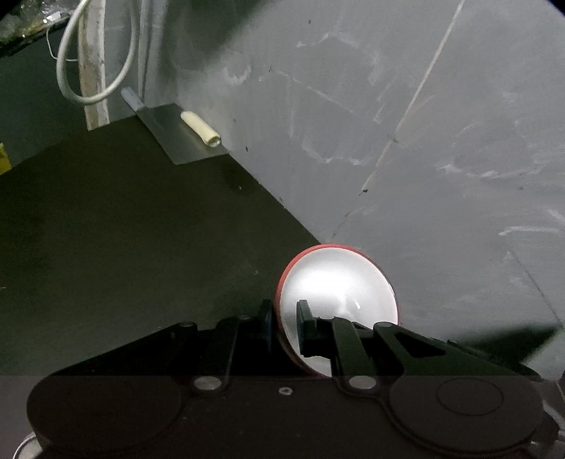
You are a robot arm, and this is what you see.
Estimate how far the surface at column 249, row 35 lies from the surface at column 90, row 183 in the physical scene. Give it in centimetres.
28.2 cm

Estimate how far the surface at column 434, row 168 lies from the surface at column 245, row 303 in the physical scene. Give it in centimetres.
20.6 cm

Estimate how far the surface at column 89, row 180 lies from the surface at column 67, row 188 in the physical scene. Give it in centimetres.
3.8 cm

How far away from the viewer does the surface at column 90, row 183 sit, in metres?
Close to 0.289 m.

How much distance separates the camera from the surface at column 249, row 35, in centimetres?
The depth is 21.4 cm.

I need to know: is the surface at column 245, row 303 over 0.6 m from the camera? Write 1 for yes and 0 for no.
0

